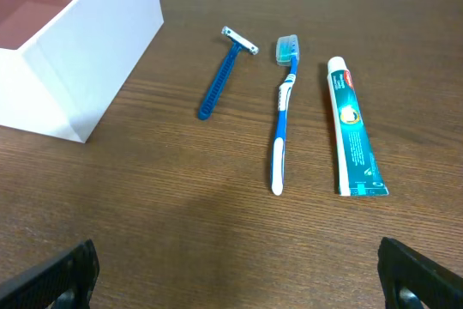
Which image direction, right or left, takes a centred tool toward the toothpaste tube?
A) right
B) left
A) right

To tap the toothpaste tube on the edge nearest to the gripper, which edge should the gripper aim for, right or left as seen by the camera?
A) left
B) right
A) left

